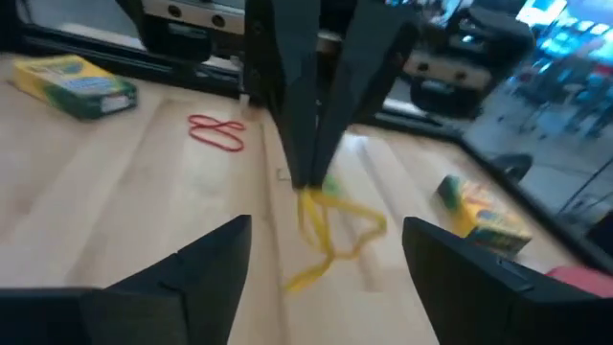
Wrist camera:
Input: Determine whether the yellow-and-green crayon box at (64, 80) is positioned to the right of the gripper in the frame.
[A] No [B] Yes
Output: A
Input: Need depth of the yellow-and-green crayon box at (64, 80) from the camera.
[A] 33.1 cm [B] 23.0 cm
Output: A
Input: Would the jaws have to travel up or down in the wrist-cam image to be aimed directly at the yellow-and-green crayon box at (64, 80)?
[A] down [B] up
Output: B
